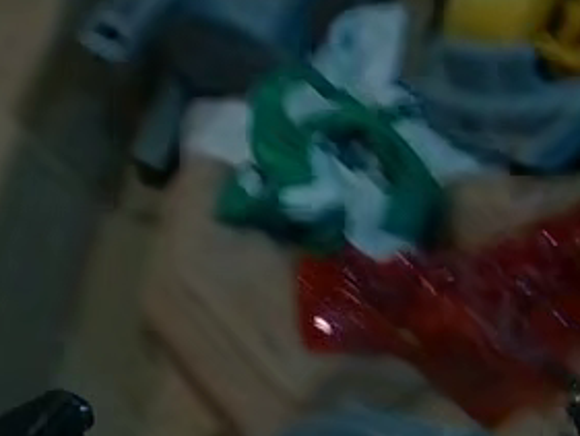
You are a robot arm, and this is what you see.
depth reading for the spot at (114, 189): 20.7 centimetres
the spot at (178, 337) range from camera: 16.2 centimetres
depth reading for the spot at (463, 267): 14.8 centimetres
